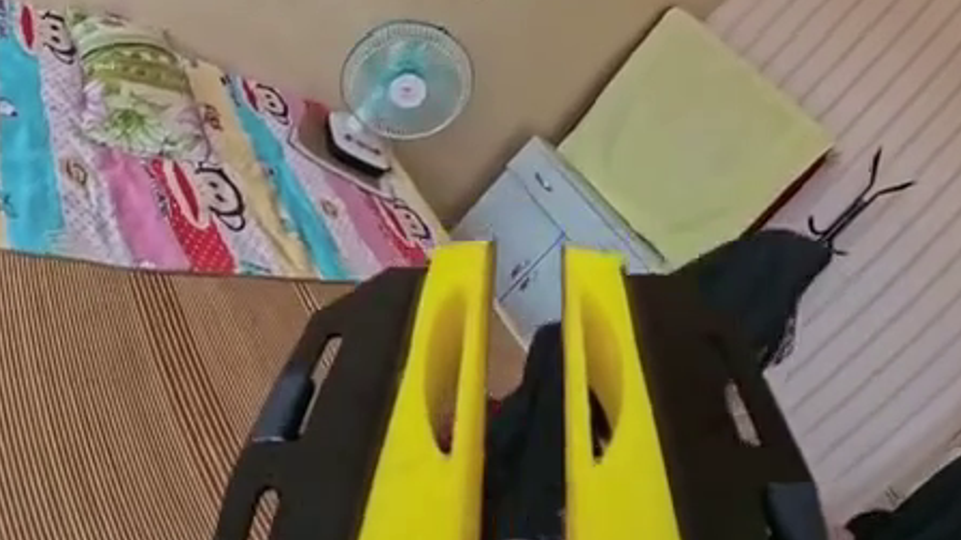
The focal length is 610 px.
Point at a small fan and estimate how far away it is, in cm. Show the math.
Pixel: (409, 80)
Endpoints: (342, 80), (471, 80)
Apparent size = 471 - 342 = 129 px
True size ~ 35.8 cm
Depth = focal length * true size / apparent size = 610 * 35.8 / 129 = 169.3 cm
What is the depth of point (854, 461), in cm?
235.1
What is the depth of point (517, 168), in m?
2.65
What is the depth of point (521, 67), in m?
2.33
